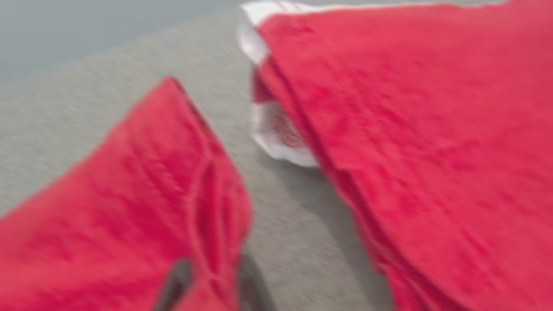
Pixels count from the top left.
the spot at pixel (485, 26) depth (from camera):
6.7 inches
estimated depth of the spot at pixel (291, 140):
7.5 inches
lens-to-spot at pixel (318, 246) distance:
6.2 inches
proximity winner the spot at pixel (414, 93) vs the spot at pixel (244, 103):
the spot at pixel (414, 93)
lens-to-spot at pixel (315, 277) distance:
5.9 inches
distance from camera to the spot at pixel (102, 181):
5.1 inches
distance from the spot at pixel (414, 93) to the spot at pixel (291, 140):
2.1 inches
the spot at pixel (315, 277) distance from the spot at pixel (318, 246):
0.5 inches
